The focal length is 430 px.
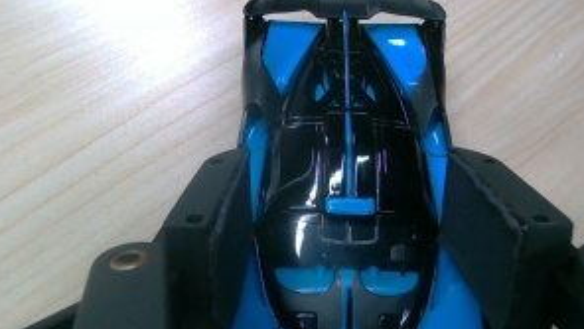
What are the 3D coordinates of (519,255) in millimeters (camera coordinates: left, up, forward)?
(-35, -14, 65)

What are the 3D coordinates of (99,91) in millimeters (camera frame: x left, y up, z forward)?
(76, 29, 171)

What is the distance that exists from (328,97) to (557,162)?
0.097m

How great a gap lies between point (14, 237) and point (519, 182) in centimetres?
14.2

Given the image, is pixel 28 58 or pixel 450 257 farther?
pixel 28 58

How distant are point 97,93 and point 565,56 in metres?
0.196

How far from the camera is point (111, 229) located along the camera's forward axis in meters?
0.137

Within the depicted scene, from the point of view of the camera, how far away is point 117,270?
66mm

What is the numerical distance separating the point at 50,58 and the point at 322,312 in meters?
0.163

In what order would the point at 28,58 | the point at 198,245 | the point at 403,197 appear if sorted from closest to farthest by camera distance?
the point at 198,245
the point at 403,197
the point at 28,58

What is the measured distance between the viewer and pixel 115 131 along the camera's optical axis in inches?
6.27

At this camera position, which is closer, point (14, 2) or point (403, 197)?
point (403, 197)

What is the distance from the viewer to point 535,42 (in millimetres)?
184

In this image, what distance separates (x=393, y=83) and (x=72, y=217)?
0.355ft

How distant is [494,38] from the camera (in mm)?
186

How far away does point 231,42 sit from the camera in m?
0.186

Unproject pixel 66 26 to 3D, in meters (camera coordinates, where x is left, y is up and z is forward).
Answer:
(0.101, 0.062, 0.194)

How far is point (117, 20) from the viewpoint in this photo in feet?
0.641

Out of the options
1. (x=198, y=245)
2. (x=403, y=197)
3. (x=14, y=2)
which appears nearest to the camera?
(x=198, y=245)

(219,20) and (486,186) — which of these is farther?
(219,20)

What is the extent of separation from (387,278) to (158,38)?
151mm

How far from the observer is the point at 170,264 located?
0.072m

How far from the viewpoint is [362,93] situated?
0.106 metres
